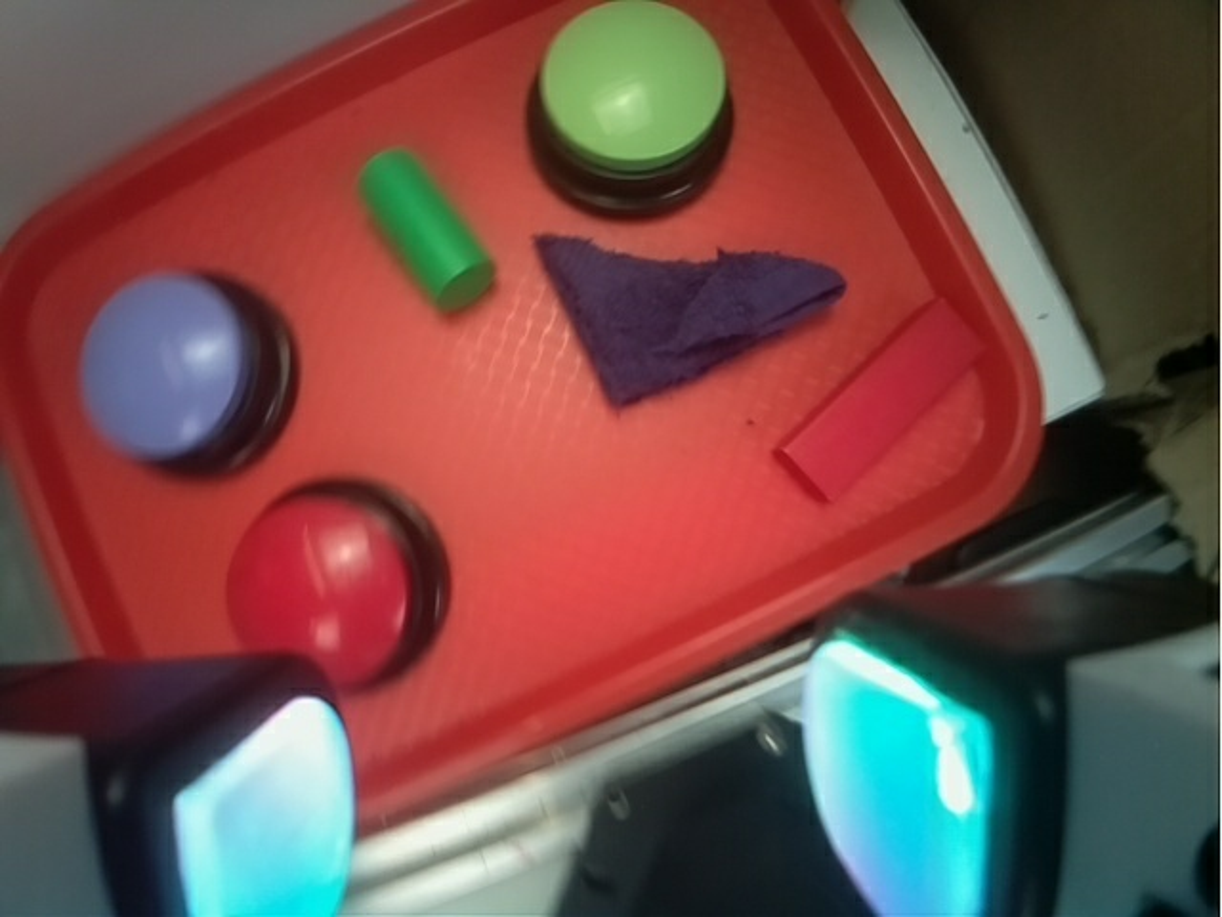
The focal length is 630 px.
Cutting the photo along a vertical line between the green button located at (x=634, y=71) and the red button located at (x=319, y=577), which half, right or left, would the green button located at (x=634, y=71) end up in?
Right.
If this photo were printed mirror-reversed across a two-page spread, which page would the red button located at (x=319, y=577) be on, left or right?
Right.
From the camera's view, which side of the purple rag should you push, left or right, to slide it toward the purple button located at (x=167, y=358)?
Right.
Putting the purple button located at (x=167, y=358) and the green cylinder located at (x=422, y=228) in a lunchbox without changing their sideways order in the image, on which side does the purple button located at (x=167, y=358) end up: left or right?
Left.
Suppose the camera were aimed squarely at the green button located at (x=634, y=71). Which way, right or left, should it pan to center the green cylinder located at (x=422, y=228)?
Left.
